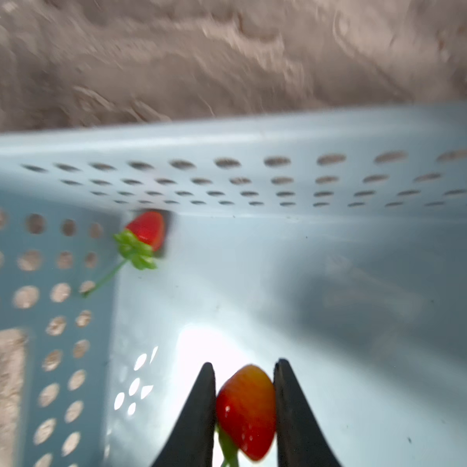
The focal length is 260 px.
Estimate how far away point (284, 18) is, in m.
0.157
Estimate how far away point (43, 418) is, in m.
0.128
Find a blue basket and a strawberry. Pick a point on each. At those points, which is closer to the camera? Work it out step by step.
Blue basket: at (401, 247), depth ≈ 13.0 cm
Strawberry: at (245, 401), depth ≈ 7.2 cm
Compare the depths: 7.2 < 13.0
Closer to the camera: strawberry
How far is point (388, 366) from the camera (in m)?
0.126
